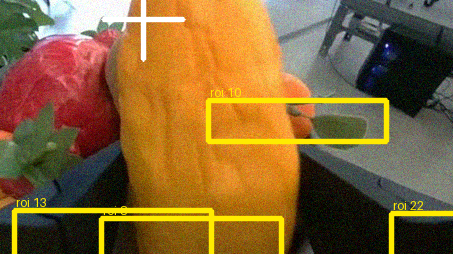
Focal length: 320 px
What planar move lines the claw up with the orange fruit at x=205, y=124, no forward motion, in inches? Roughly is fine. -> Left by 0 inches and up by 1 inch.
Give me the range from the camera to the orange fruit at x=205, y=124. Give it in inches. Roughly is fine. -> 3 inches.
